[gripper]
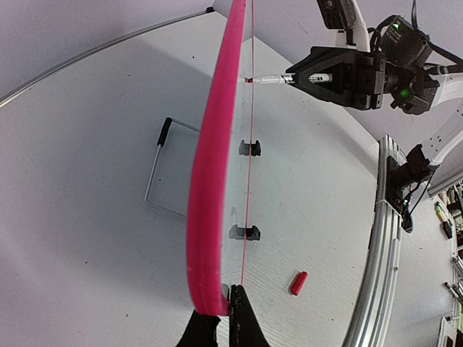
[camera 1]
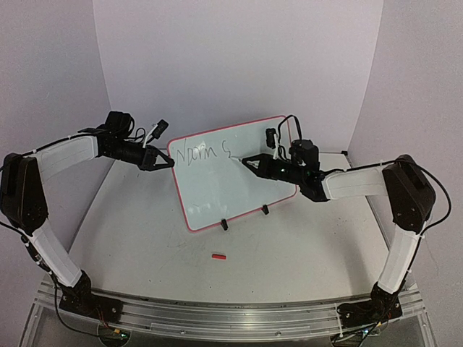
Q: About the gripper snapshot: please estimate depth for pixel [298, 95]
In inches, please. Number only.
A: 24.6
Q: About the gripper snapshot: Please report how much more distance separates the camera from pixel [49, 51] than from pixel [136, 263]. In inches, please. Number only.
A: 2.5
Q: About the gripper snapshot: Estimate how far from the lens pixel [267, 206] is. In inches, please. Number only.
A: 15.8
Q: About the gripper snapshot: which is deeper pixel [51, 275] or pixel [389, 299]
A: pixel [389, 299]
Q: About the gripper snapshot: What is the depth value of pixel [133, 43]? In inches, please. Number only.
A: 18.7
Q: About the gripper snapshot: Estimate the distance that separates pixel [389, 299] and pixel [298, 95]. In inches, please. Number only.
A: 21.6
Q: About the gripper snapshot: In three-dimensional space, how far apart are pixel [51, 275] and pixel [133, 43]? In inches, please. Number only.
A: 18.8
